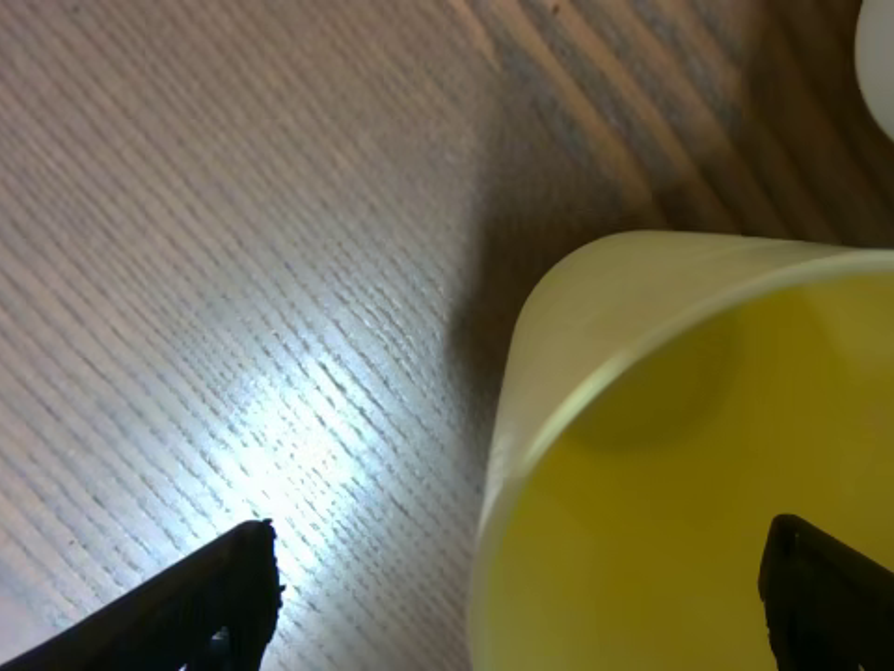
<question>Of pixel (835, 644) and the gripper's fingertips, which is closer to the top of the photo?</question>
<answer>the gripper's fingertips</answer>
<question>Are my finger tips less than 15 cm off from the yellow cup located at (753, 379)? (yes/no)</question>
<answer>yes</answer>
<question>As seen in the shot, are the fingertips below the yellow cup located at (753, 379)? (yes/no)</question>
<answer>yes</answer>
